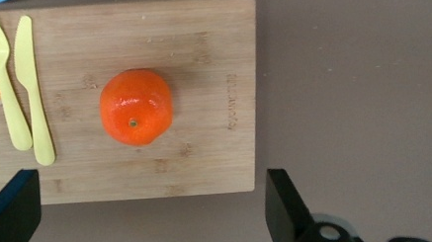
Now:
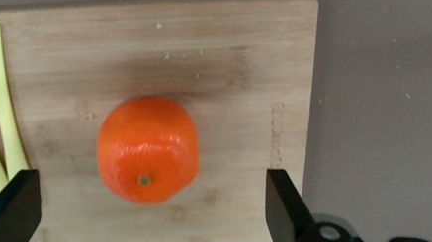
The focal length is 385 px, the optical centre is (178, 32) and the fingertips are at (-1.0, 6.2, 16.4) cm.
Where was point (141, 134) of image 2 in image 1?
[130, 92]
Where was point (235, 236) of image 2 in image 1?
[205, 185]
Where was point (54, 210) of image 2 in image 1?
[66, 164]
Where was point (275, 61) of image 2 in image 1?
[227, 43]
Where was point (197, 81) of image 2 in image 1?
[171, 58]
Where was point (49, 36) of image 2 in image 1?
[66, 26]
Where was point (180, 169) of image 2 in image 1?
[159, 116]
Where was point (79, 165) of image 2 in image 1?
[85, 125]
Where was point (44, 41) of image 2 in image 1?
[62, 30]
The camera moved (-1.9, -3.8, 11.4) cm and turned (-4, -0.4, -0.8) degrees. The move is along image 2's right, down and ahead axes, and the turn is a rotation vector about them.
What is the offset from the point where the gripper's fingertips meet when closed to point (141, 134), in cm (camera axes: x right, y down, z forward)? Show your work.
Match in image 1: (130, 92)
Lens distortion: small
Corrected for the turn = (130, 92) rotated by (4, 0.4, 0.8) degrees = (132, 64)
Disparity in y = 64 - 134 = -70 px
Pixels from centre = 64 - 32 = 32 px
Depth = (focal length * move down - pixels from centre * move ahead) / disparity = (385 * (-3.8) - 32 * 11.4) / (-70) = (-1463 - 364.8) / (-70) = -1827.8 / (-70) = 26.1 cm
Right of the camera = (x - centre x) * depth / focal length = (141 - 178) * 26.1 / 385 = -2.5 cm
Down from the camera = (y - centre y) * depth / focal length = (134 - 32) * 26.1 / 385 = 6.9 cm
Offset = (right, down, depth) - fingertips = (-2.5, 6.9, 26.1) - (-1.0, 6.2, 16.4) = (-1.5, 0.7, 9.7) cm
Would closing now pinch that exact spot? no
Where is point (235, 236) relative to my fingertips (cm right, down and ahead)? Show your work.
Match in image 1: (205, 185)
Lens distortion: small
Corrected for the turn = (205, 185) rotated by (4, 0.4, 0.8) degrees = (205, 155)
Disparity in y = 155 - 236 = -81 px
Pixels from centre = 155 - 32 = 123 px
Depth = (focal length * move down - pixels from centre * move ahead) / disparity = (385 * (-3.8) - 123 * 11.4) / (-81) = (-1463 - 1402.2) / (-81) = -2865.2 / (-81) = 35.4 cm
Right of the camera ≈ 5.3 cm
Down from the camera ≈ 19.0 cm
Offset = (right, down, depth) - fingertips = (5.3, 19.0, 35.4) - (-1.0, 6.2, 16.4) = (6.3, 12.8, 19.0) cm
Would closing now pinch that exact spot? no
